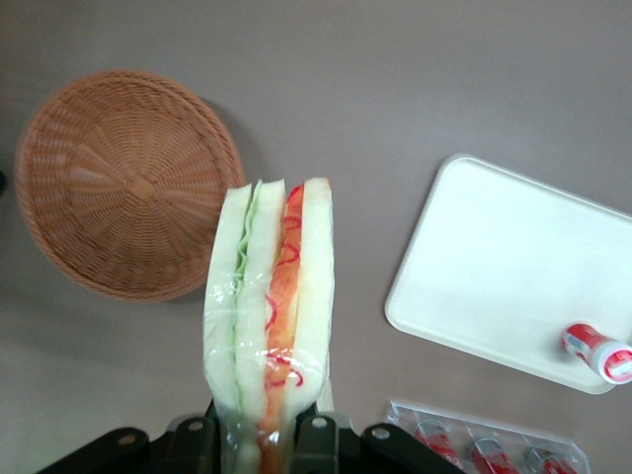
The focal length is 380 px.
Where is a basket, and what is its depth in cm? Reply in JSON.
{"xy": [124, 182], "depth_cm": 51.6}
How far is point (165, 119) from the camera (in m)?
0.503
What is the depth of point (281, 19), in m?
0.495
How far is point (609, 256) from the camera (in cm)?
54.6
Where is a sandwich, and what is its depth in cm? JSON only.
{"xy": [268, 315], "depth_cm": 12.1}
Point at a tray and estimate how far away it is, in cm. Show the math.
Location: (513, 272)
Edge pixels: (501, 363), (559, 190)
Span in the image = sqrt((559 - 501)^2 + (363 - 190)^2) = 182 px
Physical span ≈ 26.7 cm
Depth = focal length * physical span / span in the image = 380 * 26.7 / 182 = 55.7 cm
